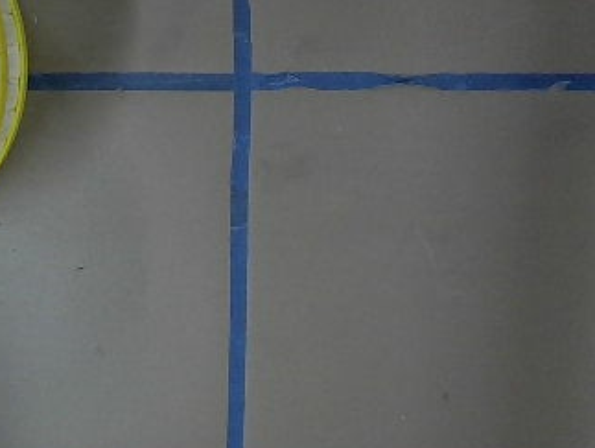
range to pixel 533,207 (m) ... 0.508
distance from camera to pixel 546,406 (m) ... 0.534
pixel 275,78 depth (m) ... 0.479
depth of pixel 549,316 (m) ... 0.523
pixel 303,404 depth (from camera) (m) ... 0.519
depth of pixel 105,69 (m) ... 0.469
